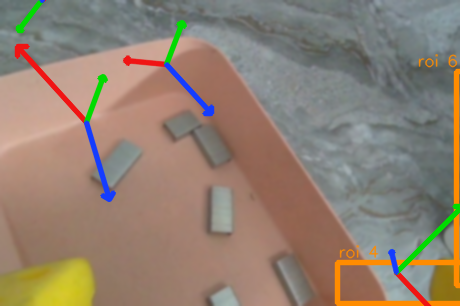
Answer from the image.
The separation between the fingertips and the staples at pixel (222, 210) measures 0.108 metres.
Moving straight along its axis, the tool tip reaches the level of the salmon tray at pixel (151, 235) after 0.076 metres.
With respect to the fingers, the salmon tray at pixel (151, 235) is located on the left.
